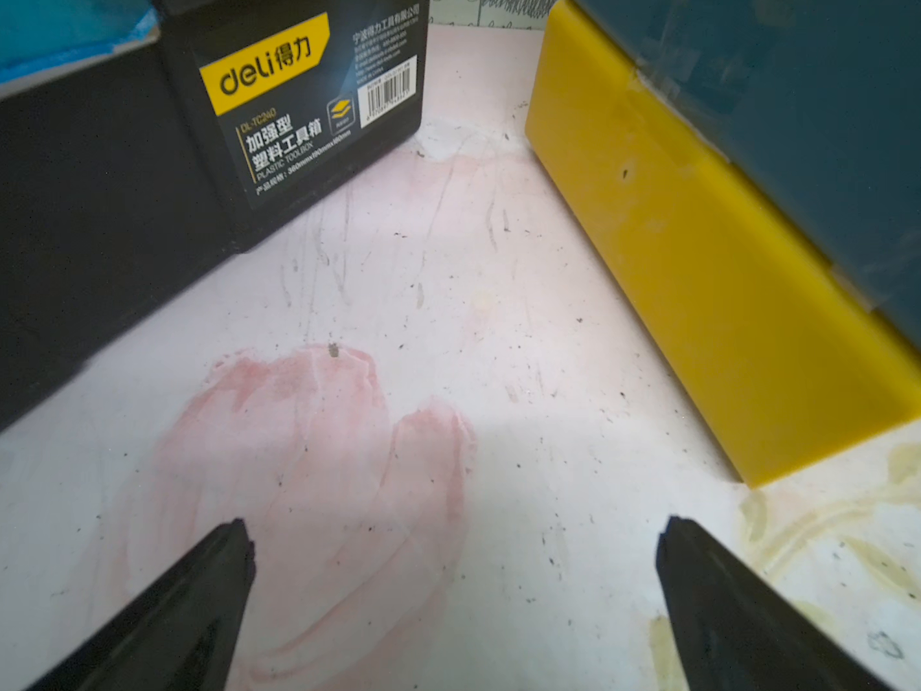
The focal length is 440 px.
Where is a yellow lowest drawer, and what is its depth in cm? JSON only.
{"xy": [798, 373], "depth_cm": 12.9}
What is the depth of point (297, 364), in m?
0.174
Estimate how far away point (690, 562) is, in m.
0.085
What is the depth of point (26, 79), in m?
0.095
